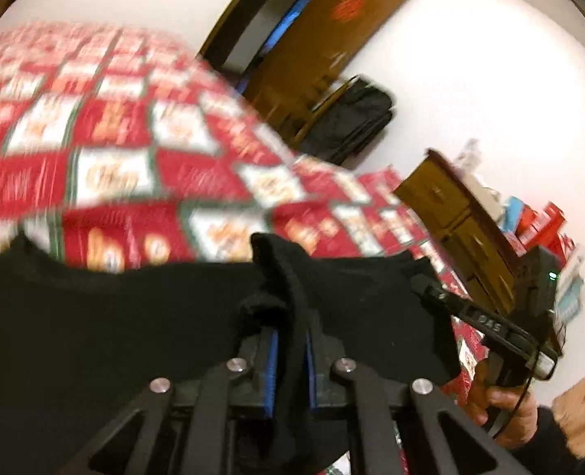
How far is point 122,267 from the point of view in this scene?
138 millimetres

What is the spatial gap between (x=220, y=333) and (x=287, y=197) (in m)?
0.209

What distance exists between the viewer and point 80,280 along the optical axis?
0.102 m

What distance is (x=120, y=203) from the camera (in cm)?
15.7

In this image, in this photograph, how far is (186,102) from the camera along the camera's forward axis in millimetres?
349

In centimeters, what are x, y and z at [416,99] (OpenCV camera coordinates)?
(85.9, -97.8, 140.5)

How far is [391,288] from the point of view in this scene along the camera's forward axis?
21.1 cm

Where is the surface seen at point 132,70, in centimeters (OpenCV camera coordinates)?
(-31.3, -34.0, 33.8)

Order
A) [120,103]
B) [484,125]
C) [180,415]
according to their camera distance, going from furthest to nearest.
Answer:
[484,125] → [120,103] → [180,415]

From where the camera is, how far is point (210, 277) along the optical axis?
0.151 metres

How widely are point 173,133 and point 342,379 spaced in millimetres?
310

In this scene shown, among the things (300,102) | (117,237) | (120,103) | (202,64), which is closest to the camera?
(117,237)

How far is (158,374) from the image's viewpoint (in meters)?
0.097

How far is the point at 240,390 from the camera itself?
0.067 m

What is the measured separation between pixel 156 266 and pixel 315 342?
10.8cm

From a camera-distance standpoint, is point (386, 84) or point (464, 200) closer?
point (464, 200)

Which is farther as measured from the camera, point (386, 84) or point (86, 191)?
point (386, 84)

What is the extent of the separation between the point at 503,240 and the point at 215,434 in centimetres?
117.6

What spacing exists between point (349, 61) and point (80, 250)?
236.1 centimetres

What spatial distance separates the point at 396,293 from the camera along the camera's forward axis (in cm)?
20.9

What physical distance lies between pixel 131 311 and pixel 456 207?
1.162 m

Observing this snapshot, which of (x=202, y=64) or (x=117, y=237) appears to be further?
(x=202, y=64)

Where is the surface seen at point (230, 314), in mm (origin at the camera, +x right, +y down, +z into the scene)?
(-36, 44, 138)
